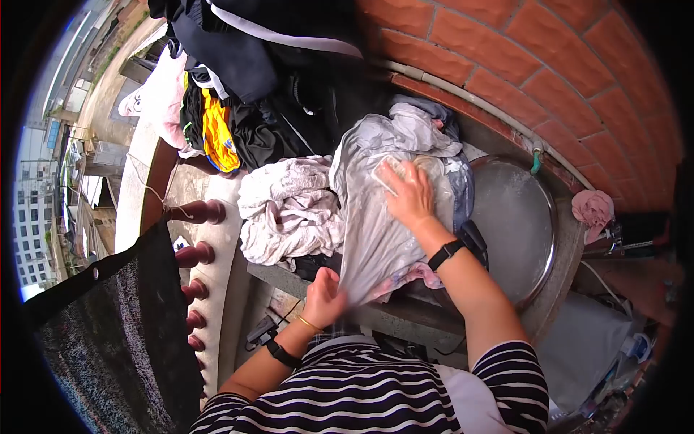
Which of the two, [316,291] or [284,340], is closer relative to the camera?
[284,340]

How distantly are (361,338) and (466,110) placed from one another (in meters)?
0.587

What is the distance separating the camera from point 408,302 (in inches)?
22.96

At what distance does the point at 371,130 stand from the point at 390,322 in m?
0.419

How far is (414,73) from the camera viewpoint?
40.4cm

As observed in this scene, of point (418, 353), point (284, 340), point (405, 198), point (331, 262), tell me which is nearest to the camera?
point (284, 340)

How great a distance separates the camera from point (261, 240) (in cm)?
43.4

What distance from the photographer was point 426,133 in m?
0.415

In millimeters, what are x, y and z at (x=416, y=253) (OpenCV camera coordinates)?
(140, 86, 473)

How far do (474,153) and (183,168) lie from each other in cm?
599.7

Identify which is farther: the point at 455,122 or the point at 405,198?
the point at 455,122

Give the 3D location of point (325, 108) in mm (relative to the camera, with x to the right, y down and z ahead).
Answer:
(-54, -210, 403)

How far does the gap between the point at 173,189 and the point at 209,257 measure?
5176mm

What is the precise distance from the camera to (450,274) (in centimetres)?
36.6

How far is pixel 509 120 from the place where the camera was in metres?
0.381

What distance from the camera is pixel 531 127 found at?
0.375m

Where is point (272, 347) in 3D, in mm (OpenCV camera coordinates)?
(-146, 242, 331)

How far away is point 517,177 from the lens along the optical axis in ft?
1.548

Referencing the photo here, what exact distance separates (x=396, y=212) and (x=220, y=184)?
2.959ft

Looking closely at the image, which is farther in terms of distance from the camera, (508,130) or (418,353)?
(418,353)

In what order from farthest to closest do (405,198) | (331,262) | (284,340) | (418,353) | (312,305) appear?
(418,353), (331,262), (405,198), (312,305), (284,340)

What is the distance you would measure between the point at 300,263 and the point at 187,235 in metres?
5.647

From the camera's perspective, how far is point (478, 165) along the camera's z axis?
1.654 feet
